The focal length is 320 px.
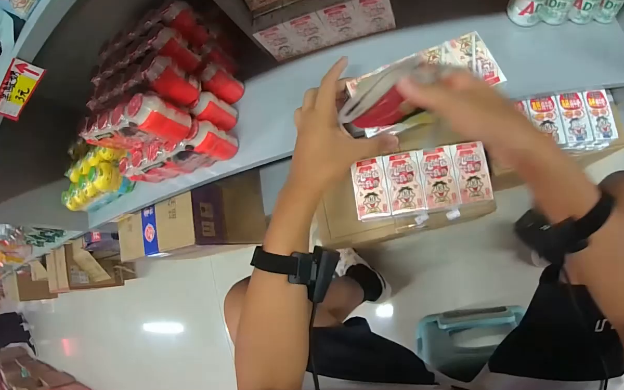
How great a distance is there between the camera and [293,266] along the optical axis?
35.0cm

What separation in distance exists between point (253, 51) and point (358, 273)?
1.938ft

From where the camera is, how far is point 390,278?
0.874 m

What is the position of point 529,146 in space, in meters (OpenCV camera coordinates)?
(0.183, -0.044, 0.226)

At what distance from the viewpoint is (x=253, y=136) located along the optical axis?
0.504 meters

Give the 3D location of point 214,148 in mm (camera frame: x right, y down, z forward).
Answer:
(-147, -68, 455)

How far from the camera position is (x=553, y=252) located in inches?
10.71

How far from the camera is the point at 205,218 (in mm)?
700

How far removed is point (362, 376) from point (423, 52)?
448 mm

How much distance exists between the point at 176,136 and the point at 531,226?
17.90 inches

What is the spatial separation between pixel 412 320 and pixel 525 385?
1.844ft

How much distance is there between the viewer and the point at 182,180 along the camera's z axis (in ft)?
1.834

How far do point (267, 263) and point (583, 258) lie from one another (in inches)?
13.24

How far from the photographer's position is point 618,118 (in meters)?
0.357

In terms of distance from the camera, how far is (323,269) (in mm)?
392

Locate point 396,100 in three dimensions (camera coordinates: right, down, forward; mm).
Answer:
(78, -92, 292)

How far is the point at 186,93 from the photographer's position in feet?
1.299
